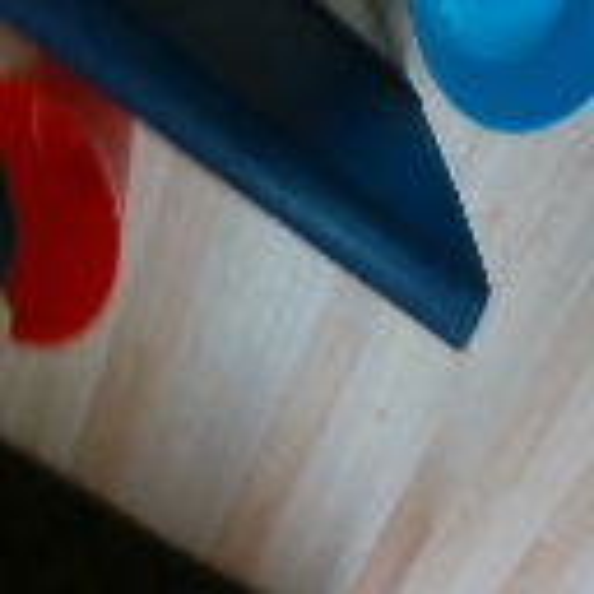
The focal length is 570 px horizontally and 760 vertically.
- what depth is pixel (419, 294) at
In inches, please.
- 6.2 in
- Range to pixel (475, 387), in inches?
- 15.1 in
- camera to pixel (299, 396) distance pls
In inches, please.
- 15.7 in
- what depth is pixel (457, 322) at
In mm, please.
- 160 mm
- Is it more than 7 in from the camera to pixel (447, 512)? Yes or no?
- Yes
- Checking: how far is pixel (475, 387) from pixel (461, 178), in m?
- 0.113 m
